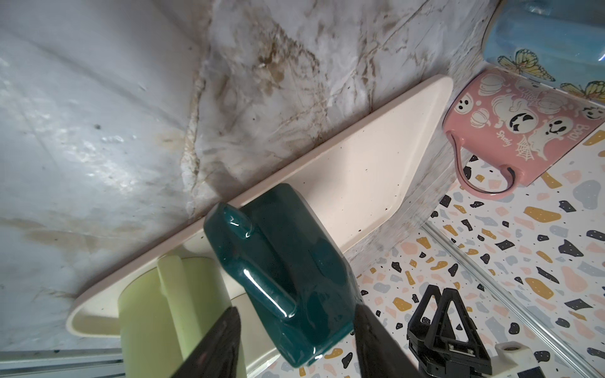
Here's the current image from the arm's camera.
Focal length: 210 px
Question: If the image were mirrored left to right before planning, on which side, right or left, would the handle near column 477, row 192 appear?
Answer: left

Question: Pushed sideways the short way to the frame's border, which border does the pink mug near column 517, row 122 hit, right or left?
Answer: right

